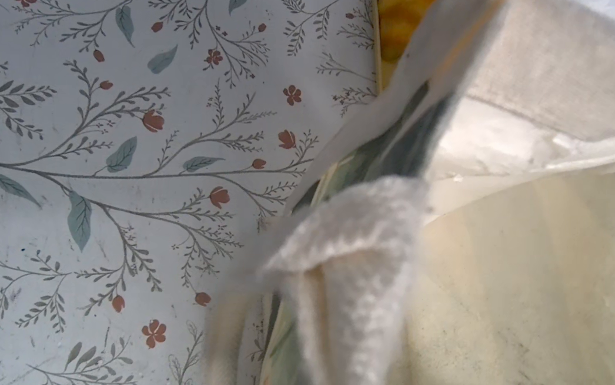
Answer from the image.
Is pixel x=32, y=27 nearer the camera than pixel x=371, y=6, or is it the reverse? Pixel x=32, y=27
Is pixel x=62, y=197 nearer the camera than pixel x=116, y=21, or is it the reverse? Pixel x=62, y=197
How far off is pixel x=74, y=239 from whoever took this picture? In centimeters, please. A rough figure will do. 27 centimetres
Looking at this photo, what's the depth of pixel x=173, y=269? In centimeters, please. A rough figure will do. 28 centimetres
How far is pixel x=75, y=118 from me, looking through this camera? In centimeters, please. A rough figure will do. 30 centimetres
